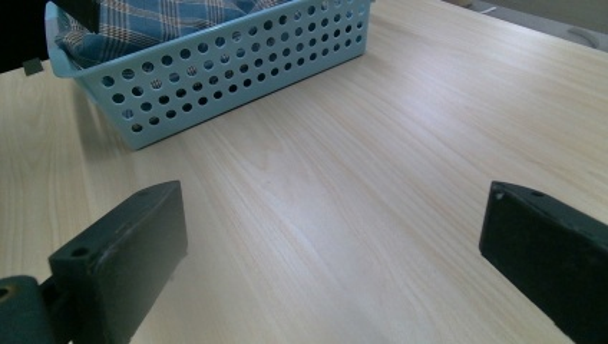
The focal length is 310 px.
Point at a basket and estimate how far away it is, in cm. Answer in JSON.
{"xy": [171, 85], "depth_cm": 25.5}
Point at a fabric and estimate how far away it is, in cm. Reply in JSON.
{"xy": [139, 23], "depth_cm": 26.5}
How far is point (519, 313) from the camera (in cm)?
16.2
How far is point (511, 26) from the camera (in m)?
0.374
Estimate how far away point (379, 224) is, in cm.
20.5
